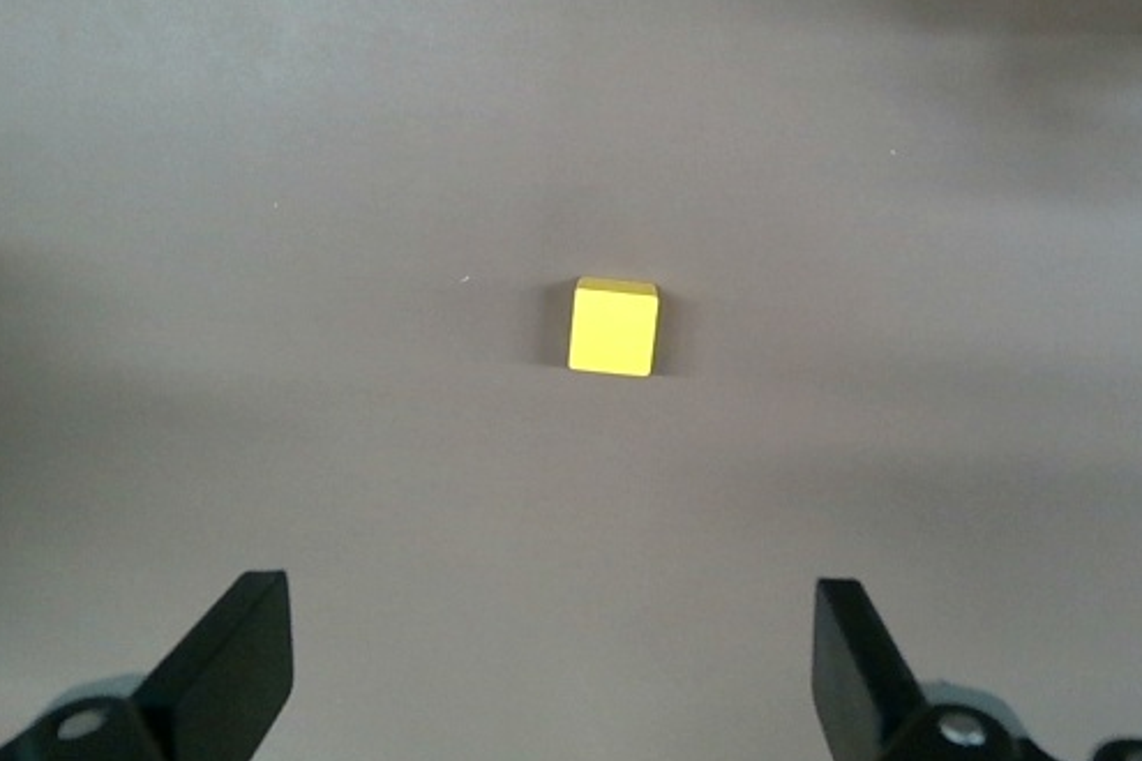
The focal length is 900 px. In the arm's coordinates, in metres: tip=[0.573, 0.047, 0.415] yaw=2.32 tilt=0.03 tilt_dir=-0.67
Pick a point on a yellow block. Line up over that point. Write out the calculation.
Yellow block: pixel (617, 312)
Spot straight below the gripper: (611, 300)
Gap right in the picture ≈ 0.003 m
Gap up in the picture ≈ -0.007 m
Picture right, in the arm's axes = (cos(yaw), sin(yaw)) = (cos(2.32), sin(2.32)) = (-0.681, 0.732)
Picture up, in the arm's axes = (-sin(yaw), cos(yaw)) = (-0.732, -0.681)
Move = gap right × picture right + gap up × picture up = 0.003 × (-0.681, 0.732) + (-0.007) × (-0.732, -0.681) = (0.003, 0.007) m
New position = tip + move = (0.573, 0.047) + (0.003, 0.007) = (0.576, 0.054) m
Distance to move = √(0.003² + 0.007²) = 0.008 m
Already lined up (within 0.02 m)? 0.008 < 0.02, so yes
